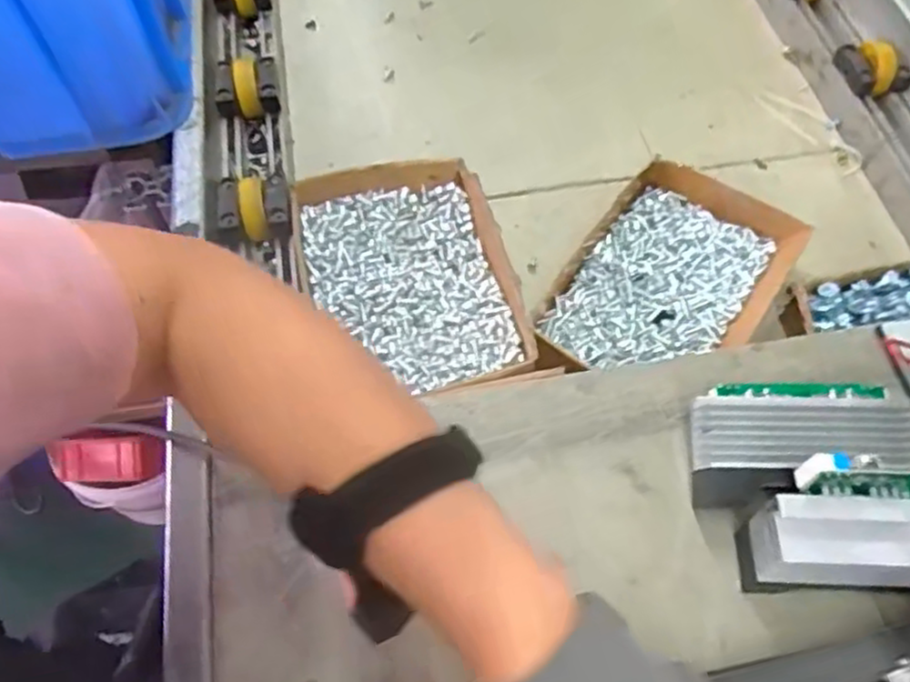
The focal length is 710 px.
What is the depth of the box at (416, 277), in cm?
54.5
